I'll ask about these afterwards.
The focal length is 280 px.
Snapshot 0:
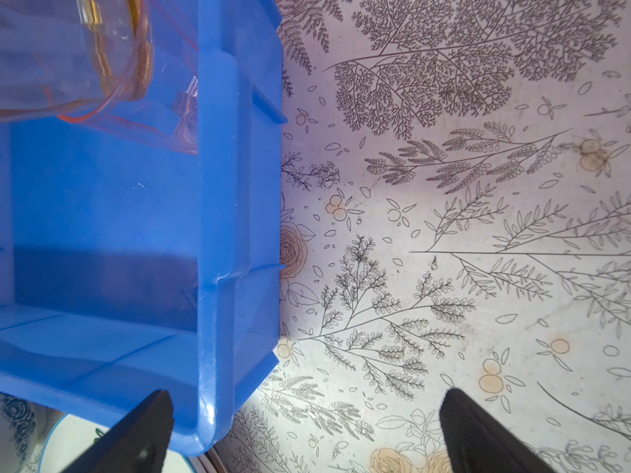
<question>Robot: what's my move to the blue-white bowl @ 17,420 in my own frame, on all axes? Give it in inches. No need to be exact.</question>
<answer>11 inches left, 7 inches down and 5 inches forward, gripper frame.</answer>
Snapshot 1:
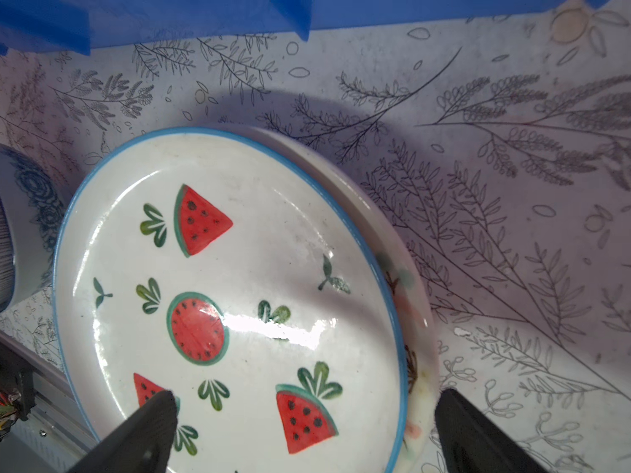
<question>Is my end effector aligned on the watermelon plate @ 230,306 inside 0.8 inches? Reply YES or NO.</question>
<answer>NO</answer>
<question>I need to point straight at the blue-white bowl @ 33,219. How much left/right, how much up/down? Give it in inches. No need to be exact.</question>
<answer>I'd say 7 inches left and 1 inch up.</answer>
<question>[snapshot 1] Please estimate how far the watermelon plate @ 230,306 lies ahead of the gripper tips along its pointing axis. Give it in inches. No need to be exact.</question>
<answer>I'd say 2 inches.</answer>
